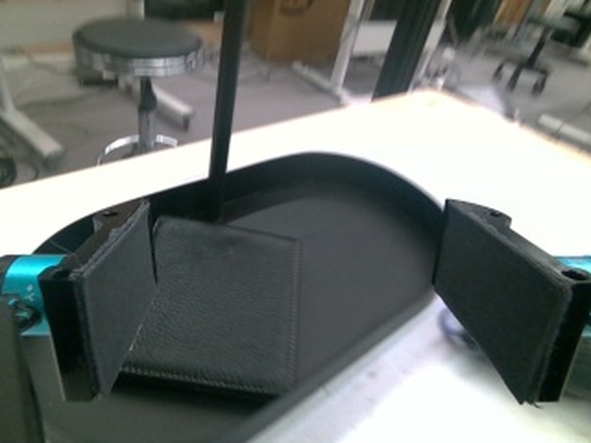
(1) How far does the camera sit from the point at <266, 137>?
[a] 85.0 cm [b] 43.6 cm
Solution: [b]
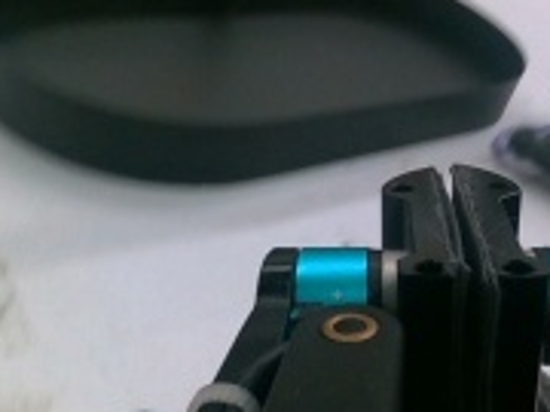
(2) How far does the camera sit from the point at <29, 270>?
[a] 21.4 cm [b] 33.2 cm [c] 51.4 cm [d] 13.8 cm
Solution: [a]
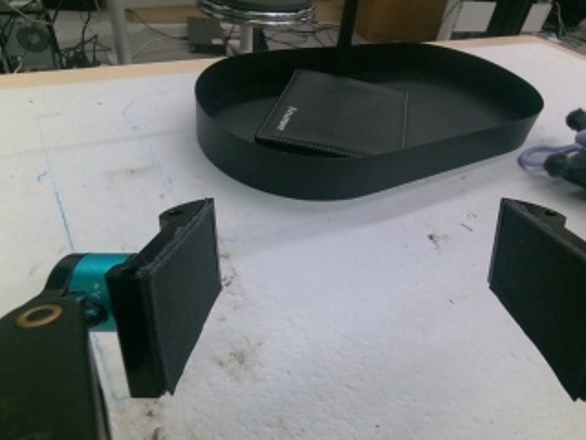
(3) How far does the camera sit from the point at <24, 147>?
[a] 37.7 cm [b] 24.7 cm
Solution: [b]
